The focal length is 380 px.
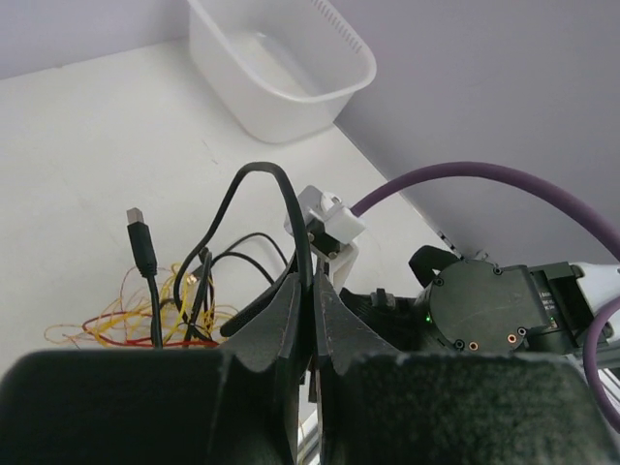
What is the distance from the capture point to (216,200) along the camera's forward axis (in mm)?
646

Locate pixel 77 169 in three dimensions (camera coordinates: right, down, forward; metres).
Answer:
(-0.339, -0.118, 0.590)

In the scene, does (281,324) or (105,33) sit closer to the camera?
(281,324)

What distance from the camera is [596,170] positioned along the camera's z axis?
593 millimetres

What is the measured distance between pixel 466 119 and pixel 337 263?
1.983 feet

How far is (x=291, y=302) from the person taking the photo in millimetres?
110

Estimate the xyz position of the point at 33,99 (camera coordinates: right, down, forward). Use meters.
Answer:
(-0.427, -0.238, 0.620)

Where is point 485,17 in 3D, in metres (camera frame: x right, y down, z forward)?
(0.307, -0.367, 0.593)

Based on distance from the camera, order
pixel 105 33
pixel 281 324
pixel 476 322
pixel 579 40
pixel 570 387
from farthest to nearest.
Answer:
1. pixel 105 33
2. pixel 579 40
3. pixel 476 322
4. pixel 281 324
5. pixel 570 387

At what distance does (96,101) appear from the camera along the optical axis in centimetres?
65.8

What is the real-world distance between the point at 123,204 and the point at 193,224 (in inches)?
4.22

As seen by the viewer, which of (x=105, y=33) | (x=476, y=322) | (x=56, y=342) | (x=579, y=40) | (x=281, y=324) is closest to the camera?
(x=281, y=324)

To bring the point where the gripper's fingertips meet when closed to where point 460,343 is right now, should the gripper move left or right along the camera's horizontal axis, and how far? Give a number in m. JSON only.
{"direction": "right", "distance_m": 0.088}

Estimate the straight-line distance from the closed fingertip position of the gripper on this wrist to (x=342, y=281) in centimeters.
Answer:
9.2

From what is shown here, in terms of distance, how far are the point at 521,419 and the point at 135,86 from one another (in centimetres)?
80.5

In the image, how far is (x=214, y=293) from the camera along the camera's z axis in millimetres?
567

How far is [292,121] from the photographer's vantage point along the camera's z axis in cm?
68.9

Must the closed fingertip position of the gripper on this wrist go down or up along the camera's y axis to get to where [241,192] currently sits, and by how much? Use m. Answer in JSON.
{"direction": "up", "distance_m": 0.109}

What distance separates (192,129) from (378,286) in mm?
444

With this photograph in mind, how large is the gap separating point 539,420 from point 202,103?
2.606 ft

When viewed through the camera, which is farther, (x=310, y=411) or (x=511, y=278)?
(x=310, y=411)

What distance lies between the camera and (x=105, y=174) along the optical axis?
601 millimetres

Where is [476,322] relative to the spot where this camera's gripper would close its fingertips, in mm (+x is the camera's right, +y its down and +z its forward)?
(98, 25, 52)

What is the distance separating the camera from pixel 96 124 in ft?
2.091

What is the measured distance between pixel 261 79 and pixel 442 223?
1.632 feet

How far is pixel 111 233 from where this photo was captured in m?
0.561
